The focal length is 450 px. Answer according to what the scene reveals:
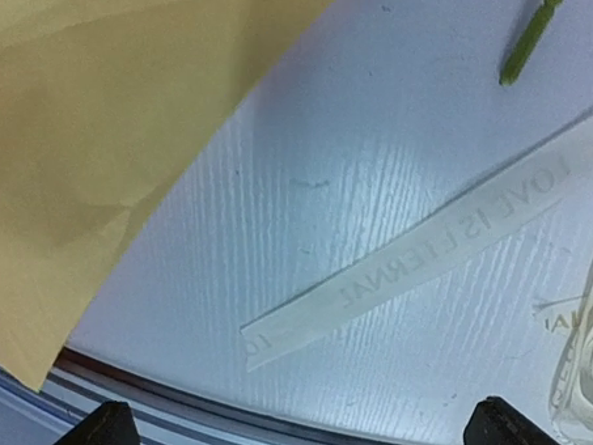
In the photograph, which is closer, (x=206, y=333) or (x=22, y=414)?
(x=206, y=333)

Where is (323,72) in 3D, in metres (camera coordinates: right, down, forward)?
(0.010, -0.056, 0.163)

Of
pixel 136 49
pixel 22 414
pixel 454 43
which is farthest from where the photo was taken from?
pixel 22 414

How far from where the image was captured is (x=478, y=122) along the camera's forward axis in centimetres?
15.6

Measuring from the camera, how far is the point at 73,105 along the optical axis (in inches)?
7.69

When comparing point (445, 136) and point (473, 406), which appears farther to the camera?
point (473, 406)

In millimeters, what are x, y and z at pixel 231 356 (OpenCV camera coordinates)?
(-36, 73, 237)

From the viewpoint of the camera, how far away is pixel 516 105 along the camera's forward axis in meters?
0.149

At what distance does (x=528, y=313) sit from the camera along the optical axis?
0.183 m

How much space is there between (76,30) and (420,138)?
0.161m

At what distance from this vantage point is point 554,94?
14.3 cm

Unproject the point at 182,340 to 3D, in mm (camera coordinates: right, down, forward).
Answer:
(-64, 67, 242)

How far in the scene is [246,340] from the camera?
229 mm

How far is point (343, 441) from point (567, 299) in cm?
14.7

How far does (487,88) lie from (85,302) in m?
0.238

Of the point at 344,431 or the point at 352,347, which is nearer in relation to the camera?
the point at 352,347

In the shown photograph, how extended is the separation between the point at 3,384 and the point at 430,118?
1.252 feet

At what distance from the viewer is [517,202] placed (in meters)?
0.164

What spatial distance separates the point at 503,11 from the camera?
136 millimetres

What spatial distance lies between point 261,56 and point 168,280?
0.123 meters

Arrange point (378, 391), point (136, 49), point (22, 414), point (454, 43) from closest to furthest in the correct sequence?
1. point (454, 43)
2. point (136, 49)
3. point (378, 391)
4. point (22, 414)

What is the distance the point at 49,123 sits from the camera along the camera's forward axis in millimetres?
203

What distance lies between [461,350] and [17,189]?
251 mm
